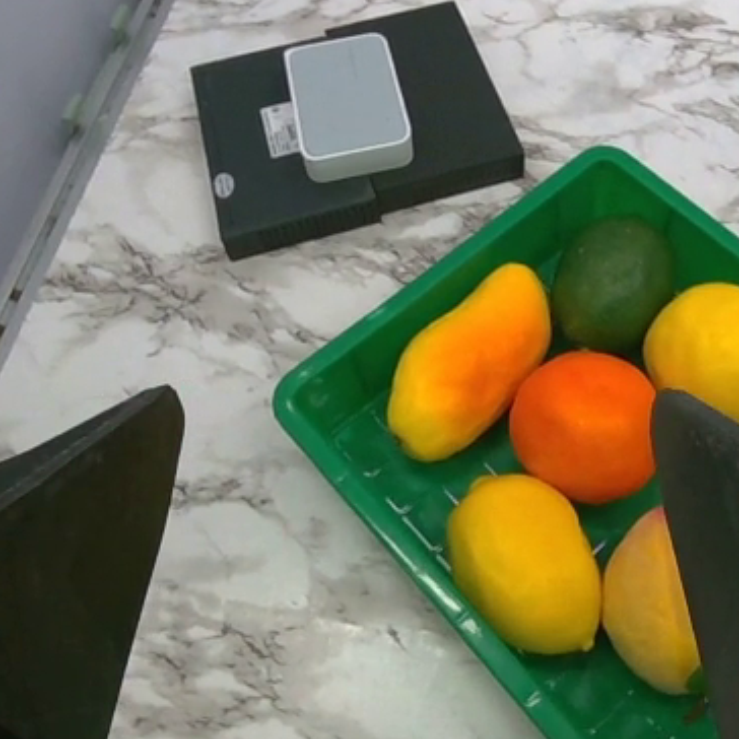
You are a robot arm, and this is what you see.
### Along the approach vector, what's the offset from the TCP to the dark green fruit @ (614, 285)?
Approx. 7.7 inches.

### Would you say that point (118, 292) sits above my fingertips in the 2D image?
Yes.

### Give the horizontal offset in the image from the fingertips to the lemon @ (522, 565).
From here, 1.5 inches right.

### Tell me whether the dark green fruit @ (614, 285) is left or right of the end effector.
Pretty sure it's right.

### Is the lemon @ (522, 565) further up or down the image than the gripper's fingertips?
The lemon @ (522, 565) is further down in the image.

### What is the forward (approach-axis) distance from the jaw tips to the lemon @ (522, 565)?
Approximately 2.1 inches.

